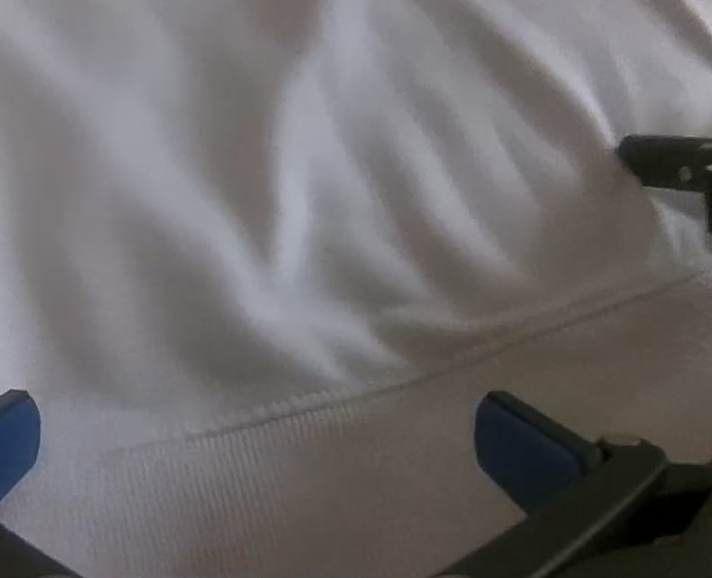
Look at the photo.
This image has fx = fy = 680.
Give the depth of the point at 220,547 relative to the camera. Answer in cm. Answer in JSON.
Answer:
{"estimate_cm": 16.3}
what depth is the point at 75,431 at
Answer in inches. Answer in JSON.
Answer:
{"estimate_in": 6.5}
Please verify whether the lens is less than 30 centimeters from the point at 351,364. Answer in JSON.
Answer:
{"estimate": true}
